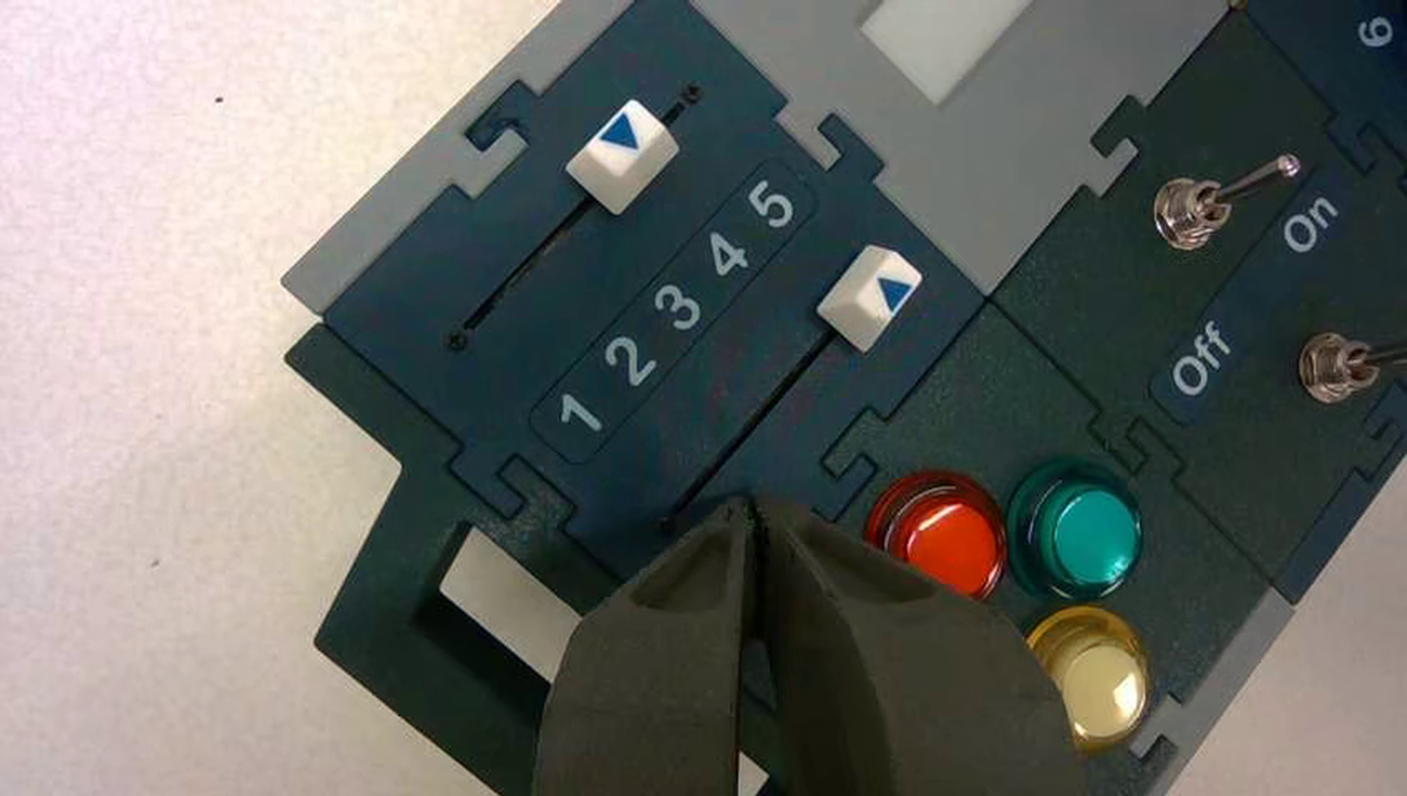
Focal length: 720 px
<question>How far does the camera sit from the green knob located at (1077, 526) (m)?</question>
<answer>roughly 0.154m</answer>
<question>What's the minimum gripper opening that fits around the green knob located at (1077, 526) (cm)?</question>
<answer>roughly 2.8cm</answer>
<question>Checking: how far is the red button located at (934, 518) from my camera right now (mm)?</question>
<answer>roughly 149mm</answer>
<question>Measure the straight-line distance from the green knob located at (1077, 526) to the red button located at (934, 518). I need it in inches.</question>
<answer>roughly 1.3in</answer>
